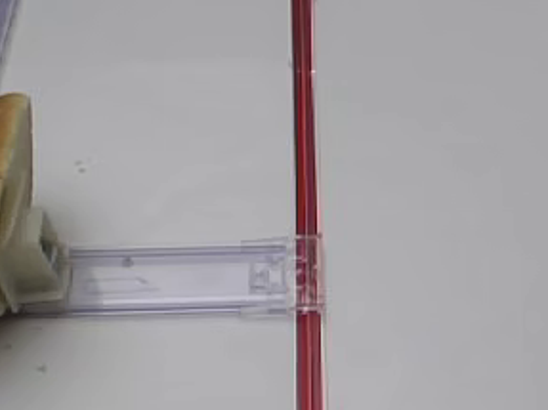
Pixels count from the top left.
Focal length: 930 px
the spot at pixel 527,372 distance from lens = 373 millimeters.
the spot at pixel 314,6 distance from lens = 521 millimeters.
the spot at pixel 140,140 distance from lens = 463 millimeters.
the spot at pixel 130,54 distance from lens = 503 millimeters.
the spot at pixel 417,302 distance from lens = 397 millimeters.
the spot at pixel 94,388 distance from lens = 379 millimeters.
